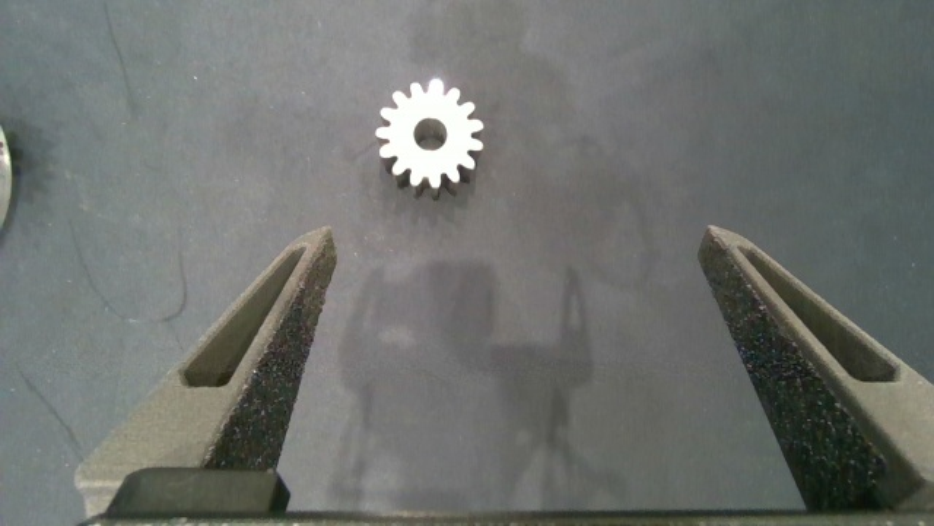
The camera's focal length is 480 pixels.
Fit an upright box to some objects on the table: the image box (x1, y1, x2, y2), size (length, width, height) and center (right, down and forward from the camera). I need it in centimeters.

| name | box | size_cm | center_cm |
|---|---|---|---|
| silver metal gear | [375, 79, 483, 199] | [5.0, 4.7, 3.0] | [-1.8, -5.9, 23.7] |

